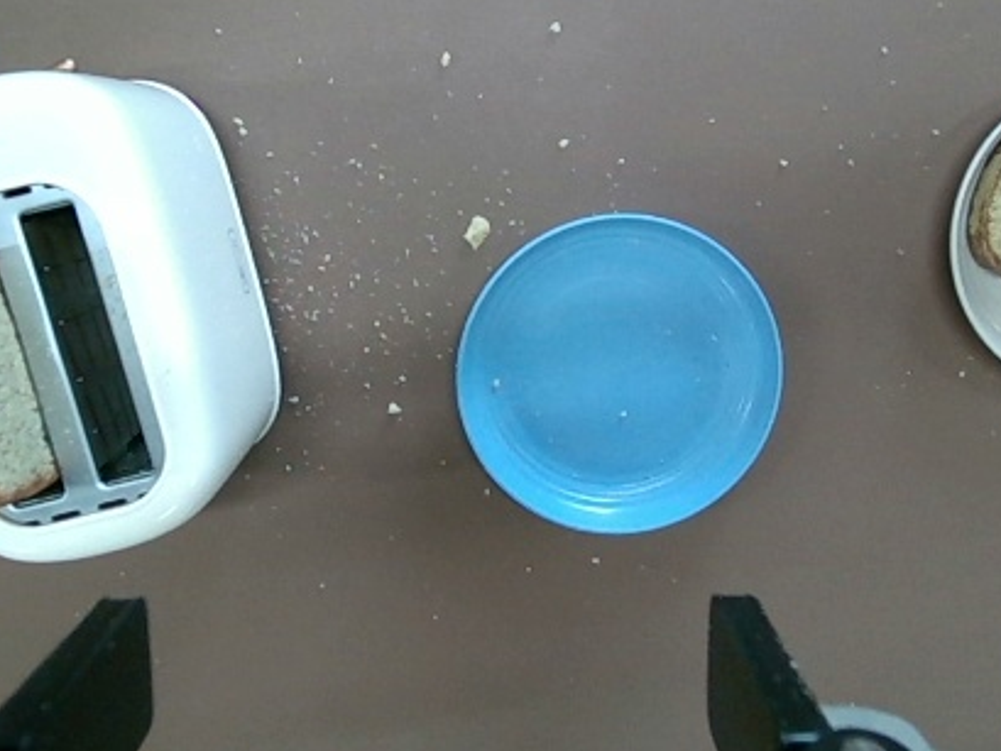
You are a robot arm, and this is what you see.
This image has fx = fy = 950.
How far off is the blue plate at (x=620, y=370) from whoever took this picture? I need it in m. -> 0.589 m
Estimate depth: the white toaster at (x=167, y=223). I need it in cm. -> 42.9 cm
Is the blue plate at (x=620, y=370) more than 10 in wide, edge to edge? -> no
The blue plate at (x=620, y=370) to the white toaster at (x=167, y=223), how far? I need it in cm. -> 29.0 cm
